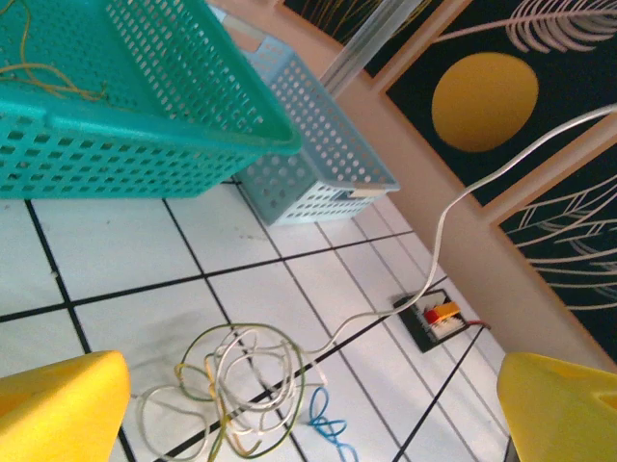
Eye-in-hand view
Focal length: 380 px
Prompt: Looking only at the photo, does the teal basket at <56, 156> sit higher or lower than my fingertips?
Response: higher

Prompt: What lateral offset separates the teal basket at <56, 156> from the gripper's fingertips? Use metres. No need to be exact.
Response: left: 0.14 metres

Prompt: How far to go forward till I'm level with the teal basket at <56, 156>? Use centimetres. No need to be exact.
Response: 13 centimetres

